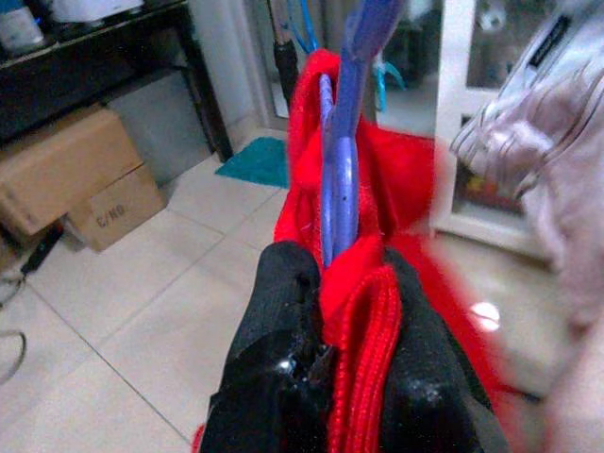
Can you estimate how far point (307,115) is from point (482,266) (cm)?
98.9
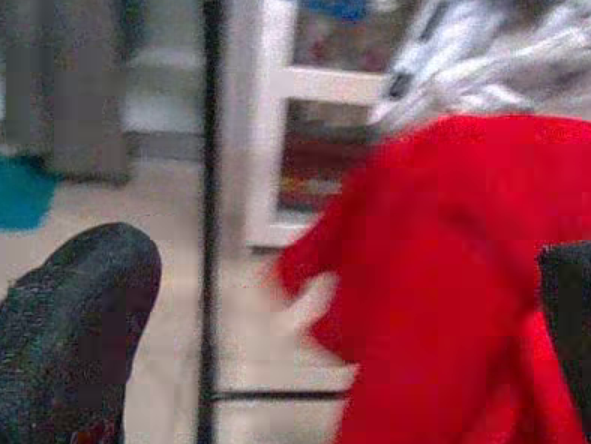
Can you estimate how far point (410,44) is from point (314,62) (cm)?
36.8
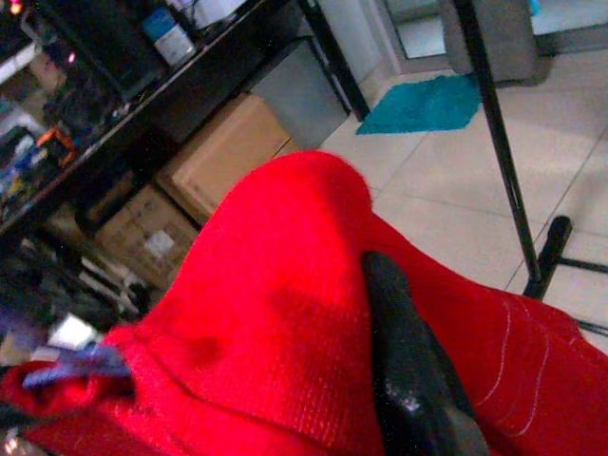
Can you estimate how far point (193,180) is from point (310,418) (cm)?
125.5
